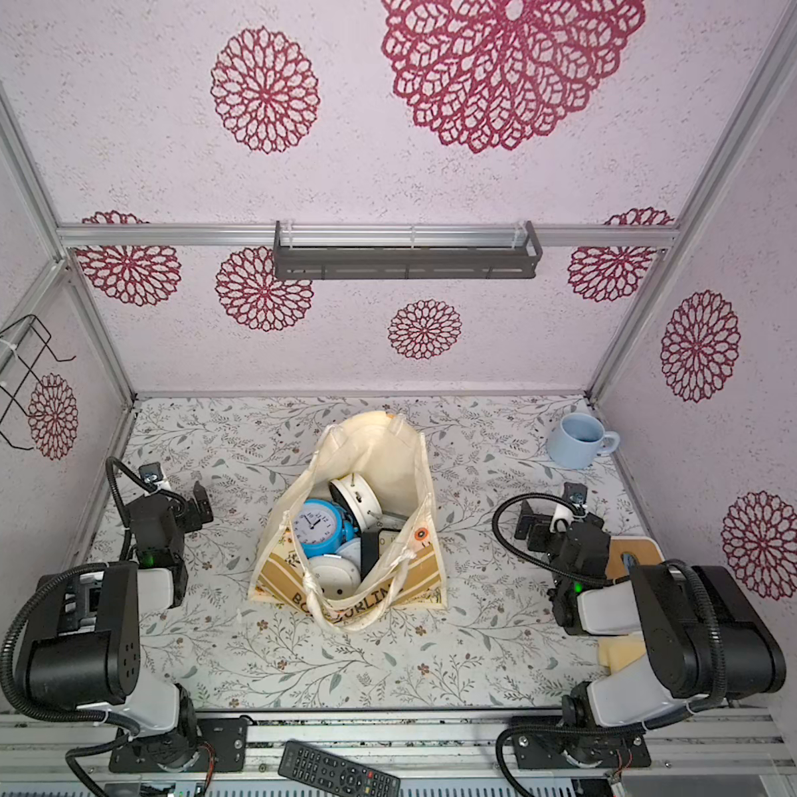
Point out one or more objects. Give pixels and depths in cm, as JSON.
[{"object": "black remote control", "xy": [299, 761], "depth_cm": 72.3}]
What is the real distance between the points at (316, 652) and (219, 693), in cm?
16.8
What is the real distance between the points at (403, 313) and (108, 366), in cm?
70.3
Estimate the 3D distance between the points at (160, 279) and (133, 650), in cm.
78.7
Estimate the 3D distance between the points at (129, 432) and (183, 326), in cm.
28.7
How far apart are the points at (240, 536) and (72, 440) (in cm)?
41.4
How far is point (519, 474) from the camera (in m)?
1.088
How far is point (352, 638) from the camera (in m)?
0.860
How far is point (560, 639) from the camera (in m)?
0.861
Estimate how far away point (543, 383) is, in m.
1.262
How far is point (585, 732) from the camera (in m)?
0.671
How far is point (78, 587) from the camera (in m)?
0.519
